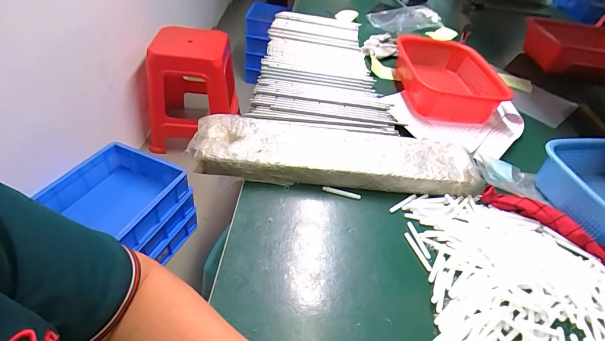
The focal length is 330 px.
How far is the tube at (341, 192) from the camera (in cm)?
50.3
